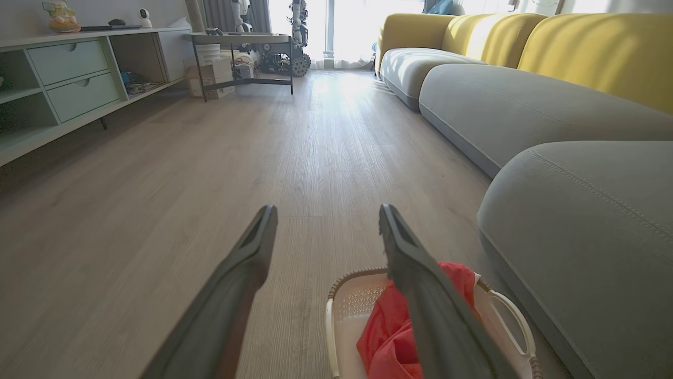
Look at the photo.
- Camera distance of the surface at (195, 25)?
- 244.9cm.
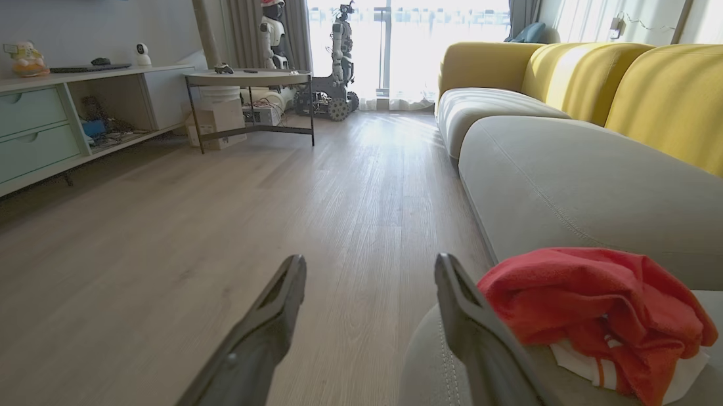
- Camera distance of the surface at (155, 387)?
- 66.7cm.
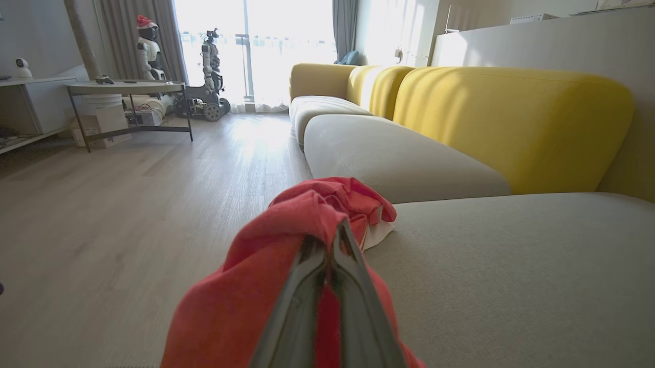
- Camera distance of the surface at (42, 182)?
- 140.7cm.
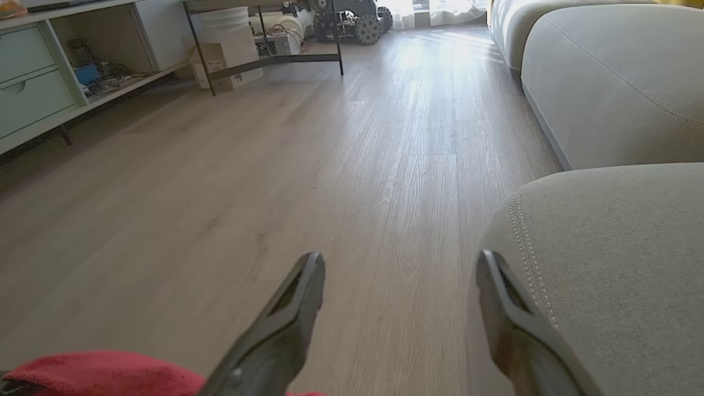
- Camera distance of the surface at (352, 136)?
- 149.9cm.
